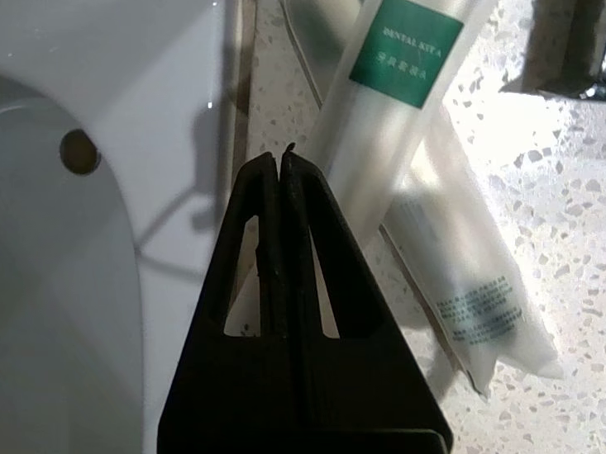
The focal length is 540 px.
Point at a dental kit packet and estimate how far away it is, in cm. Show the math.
Position in the image: (406, 50)
Endpoints: (359, 11), (459, 67)
Apparent span = √((459 − 359)² + (67 − 11)²) = 115 px
Actual span ≈ 3.7 cm
Distance from the camera = focal length × actual span ÷ apparent span = 540 × 3.7 ÷ 115 = 17.4 cm
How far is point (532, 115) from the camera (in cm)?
18.3
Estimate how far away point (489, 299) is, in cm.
18.0
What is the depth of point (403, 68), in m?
0.17
